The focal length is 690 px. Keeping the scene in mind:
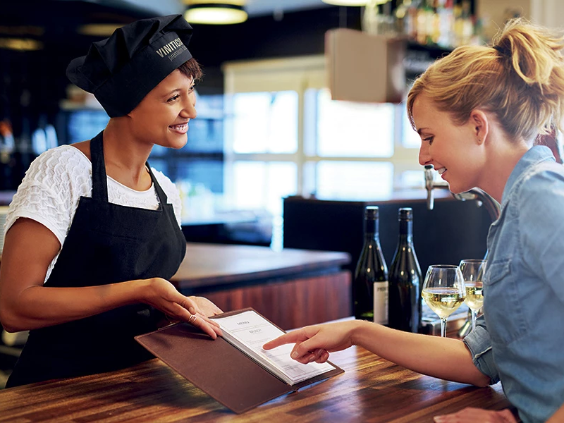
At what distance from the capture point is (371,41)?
14.1 feet

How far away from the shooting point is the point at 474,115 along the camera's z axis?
51.9 inches

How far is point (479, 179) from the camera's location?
4.48 feet

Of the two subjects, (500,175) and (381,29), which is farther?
(381,29)

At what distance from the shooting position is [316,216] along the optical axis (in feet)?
10.9

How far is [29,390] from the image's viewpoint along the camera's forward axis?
55.3 inches

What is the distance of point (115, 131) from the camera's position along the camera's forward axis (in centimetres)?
181

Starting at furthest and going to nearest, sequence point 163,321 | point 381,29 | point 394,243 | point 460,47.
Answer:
point 381,29
point 394,243
point 163,321
point 460,47

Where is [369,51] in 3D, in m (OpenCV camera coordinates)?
(0.54, -0.99, 4.28)

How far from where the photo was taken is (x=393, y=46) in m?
4.45

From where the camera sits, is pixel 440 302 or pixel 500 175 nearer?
pixel 500 175

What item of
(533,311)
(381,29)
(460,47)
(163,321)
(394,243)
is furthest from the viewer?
(381,29)

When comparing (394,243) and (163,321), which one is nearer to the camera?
(163,321)

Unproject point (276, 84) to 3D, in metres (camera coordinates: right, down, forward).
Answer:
(-0.07, -1.49, 8.12)

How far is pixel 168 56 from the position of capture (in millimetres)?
1743

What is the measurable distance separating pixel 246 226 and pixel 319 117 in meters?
1.83

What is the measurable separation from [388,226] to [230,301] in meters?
0.76

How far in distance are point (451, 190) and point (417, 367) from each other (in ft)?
1.29

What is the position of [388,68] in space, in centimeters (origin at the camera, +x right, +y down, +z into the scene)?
(67, -90, 434)

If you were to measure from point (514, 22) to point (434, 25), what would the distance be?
12.3 feet

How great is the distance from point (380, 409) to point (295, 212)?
211 cm

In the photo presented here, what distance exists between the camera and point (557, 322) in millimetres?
1159

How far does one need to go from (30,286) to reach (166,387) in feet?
1.32
